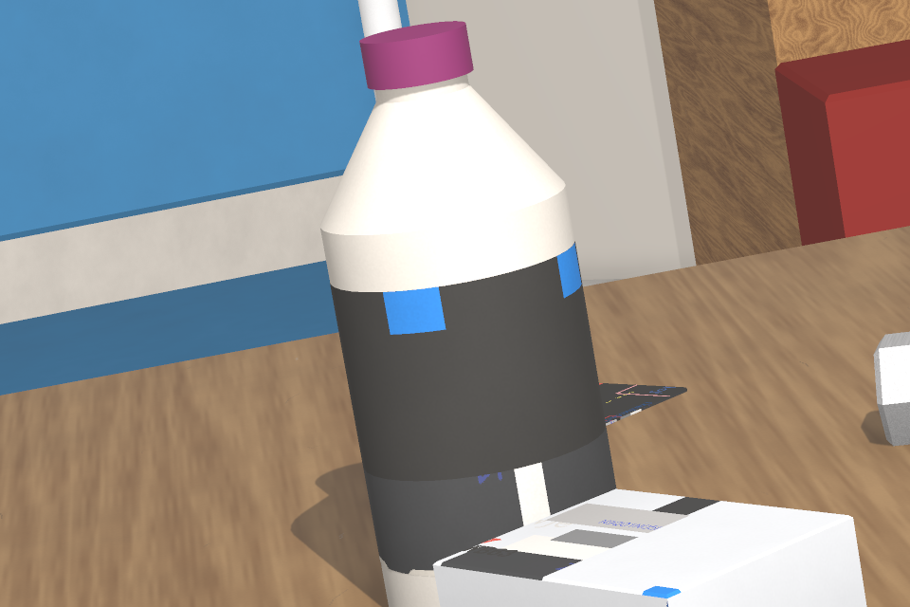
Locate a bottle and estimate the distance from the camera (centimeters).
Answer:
(458, 317), 99.1 centimeters

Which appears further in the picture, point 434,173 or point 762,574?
point 434,173

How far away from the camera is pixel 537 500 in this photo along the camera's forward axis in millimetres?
1003

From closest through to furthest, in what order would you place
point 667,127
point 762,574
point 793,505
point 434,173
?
point 762,574 < point 434,173 < point 793,505 < point 667,127

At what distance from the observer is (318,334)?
2.395 meters

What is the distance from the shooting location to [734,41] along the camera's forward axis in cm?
377.0

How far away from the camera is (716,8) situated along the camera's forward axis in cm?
385.4

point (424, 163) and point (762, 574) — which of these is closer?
point (762, 574)

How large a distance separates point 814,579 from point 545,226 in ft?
0.425

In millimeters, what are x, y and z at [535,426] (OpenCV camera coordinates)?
(22, 34, 1000)

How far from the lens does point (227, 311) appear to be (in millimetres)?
2526

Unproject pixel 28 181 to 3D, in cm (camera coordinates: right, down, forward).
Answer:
(-30.3, -8.7, 259.6)

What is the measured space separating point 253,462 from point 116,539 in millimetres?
85

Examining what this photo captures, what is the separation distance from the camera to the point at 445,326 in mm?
991

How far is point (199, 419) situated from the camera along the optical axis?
1327mm

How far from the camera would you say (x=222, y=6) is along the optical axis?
259.5 cm

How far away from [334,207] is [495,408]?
0.072 metres

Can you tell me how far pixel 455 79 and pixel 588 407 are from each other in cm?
9.8
